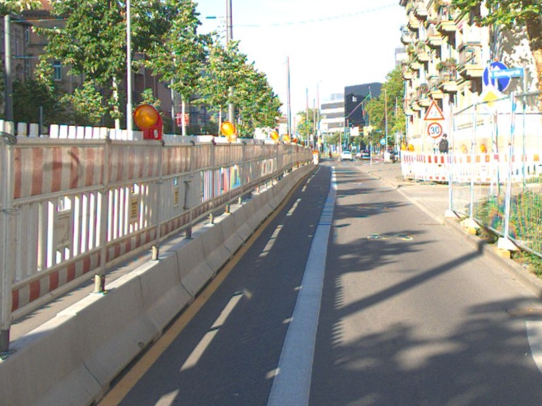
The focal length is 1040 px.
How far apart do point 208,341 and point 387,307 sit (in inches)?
92.7

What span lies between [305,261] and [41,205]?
28.3ft

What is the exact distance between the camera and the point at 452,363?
7660mm

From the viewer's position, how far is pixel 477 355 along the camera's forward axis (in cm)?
791

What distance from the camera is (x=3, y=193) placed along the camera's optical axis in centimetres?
519

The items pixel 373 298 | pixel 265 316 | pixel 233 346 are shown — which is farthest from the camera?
pixel 373 298

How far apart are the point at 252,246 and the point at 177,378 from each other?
29.9ft

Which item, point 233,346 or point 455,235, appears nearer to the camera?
point 233,346

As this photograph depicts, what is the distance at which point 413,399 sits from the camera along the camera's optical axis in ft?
21.5

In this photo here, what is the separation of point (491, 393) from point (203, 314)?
150 inches

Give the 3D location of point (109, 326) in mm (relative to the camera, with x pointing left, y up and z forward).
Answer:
(1101, -802, 7317)

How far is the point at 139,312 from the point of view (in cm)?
824

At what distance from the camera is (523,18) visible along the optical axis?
32.7m

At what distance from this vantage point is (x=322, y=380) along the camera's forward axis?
708cm

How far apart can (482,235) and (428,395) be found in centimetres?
1055

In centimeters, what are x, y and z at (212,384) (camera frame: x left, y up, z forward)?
(38, -113, 694)

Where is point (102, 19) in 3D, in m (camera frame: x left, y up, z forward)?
(3.70, 3.86, 23.20)

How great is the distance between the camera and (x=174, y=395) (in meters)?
6.81

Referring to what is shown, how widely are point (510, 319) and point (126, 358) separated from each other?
3843 millimetres

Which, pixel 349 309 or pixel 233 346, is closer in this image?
pixel 233 346

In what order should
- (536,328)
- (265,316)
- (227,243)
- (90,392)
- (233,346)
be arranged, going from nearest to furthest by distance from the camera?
1. (90,392)
2. (233,346)
3. (536,328)
4. (265,316)
5. (227,243)

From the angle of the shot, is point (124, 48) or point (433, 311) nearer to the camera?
point (433, 311)

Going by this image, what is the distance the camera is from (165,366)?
7.50m
